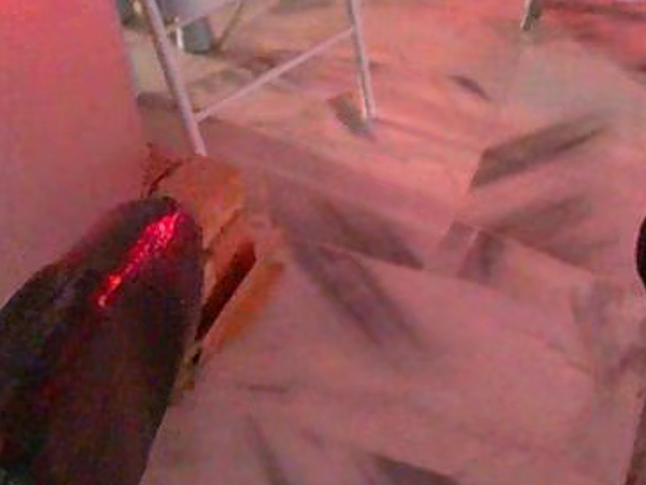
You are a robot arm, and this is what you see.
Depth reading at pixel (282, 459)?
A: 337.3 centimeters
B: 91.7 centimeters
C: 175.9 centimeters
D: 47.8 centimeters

B

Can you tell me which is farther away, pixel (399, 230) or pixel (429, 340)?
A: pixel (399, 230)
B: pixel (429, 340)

A

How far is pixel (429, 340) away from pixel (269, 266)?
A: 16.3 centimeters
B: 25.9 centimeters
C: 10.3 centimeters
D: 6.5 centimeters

B

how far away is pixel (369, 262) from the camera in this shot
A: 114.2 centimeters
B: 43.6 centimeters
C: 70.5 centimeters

A

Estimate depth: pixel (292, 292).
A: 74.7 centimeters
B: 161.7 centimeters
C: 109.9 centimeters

C

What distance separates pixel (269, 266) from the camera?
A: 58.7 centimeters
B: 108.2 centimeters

B

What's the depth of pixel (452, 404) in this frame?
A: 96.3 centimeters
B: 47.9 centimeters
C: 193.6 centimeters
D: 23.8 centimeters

A

